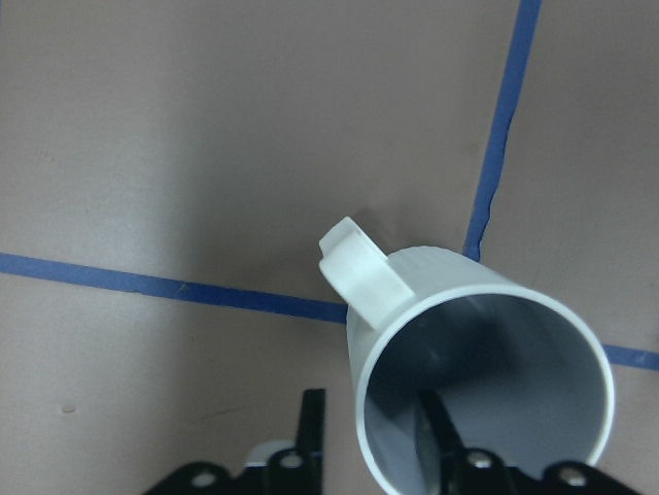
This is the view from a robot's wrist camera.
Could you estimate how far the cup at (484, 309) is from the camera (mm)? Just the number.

245

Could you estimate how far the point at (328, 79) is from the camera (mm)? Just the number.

235

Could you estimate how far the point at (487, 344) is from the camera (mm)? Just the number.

243

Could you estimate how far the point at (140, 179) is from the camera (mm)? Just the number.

240

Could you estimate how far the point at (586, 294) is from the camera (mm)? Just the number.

255

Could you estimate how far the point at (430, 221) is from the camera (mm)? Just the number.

247

